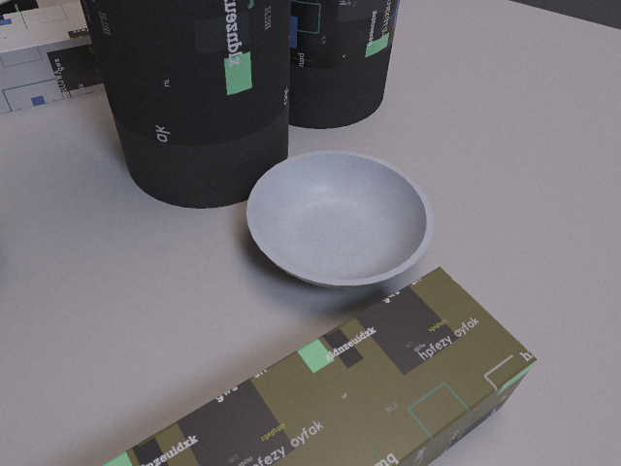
The depth at the bowl at (340, 218) is 0.26 metres.
The depth at pixel (55, 49) is 0.30 metres.
The estimated depth of pixel (160, 186) from the camera is 0.26 metres.
From the viewpoint of this photo, pixel (491, 333) is 0.18 metres away.
Measured from the camera, pixel (9, 410) is 0.19 metres away.
Depth-wise, pixel (450, 17) exceeds pixel (269, 440) by 0.26 metres.
A string stretched from the bowl at (340, 218) to pixel (160, 186) would measure 0.09 metres.
